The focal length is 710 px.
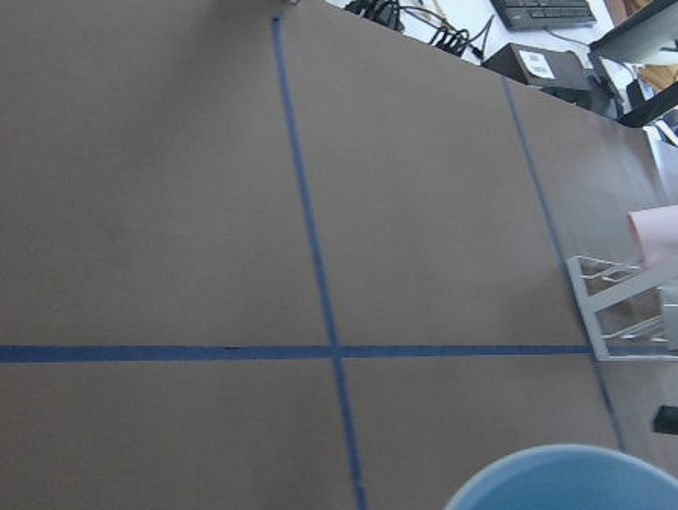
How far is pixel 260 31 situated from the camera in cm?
68.1

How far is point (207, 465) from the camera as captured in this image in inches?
18.45

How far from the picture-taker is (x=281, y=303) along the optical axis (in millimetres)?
561

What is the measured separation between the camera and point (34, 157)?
0.480 m

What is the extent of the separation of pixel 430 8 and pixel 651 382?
665 mm

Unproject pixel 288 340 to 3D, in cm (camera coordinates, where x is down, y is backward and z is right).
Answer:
(6.5, -55.1, -3.9)

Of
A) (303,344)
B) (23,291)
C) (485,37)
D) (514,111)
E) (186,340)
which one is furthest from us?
(485,37)

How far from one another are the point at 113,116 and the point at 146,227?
0.092 metres

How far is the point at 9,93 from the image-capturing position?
48.8 cm

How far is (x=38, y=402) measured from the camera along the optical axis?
42.0 centimetres

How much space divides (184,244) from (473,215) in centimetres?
37.2

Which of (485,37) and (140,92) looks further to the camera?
(485,37)

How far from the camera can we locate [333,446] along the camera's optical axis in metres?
0.536

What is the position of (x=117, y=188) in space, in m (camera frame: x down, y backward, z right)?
(-0.048, -0.511, -0.157)

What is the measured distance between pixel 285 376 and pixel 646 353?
578mm

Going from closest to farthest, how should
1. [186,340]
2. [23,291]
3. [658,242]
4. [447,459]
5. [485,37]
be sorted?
[23,291] → [186,340] → [447,459] → [658,242] → [485,37]

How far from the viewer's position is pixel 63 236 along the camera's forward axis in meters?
0.471

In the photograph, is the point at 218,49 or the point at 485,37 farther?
the point at 485,37

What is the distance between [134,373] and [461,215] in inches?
16.65

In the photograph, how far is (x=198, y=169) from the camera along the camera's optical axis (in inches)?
22.19

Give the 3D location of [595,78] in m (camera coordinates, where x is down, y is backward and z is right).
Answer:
(-0.351, -1.374, 0.510)

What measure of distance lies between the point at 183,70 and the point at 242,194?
118 mm

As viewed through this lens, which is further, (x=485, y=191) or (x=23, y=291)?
(x=485, y=191)
